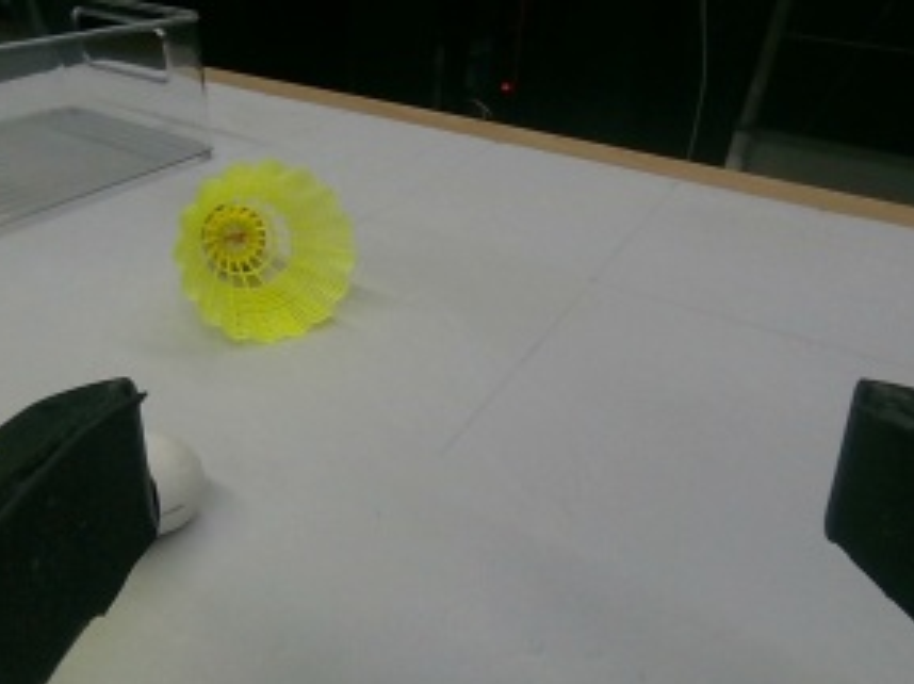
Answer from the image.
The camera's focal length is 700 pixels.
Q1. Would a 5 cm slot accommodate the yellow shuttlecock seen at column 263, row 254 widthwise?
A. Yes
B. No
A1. B.

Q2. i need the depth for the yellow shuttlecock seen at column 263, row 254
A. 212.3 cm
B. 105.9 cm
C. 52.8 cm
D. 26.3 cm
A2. D.

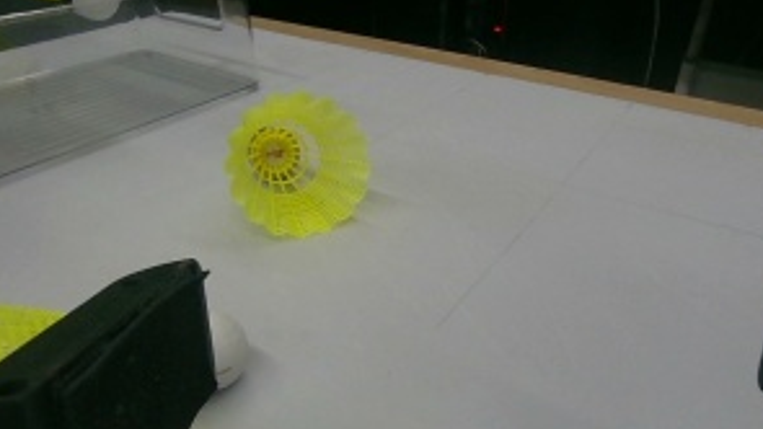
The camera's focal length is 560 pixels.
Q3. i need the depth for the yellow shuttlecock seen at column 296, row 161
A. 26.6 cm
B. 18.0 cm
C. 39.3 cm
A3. A.

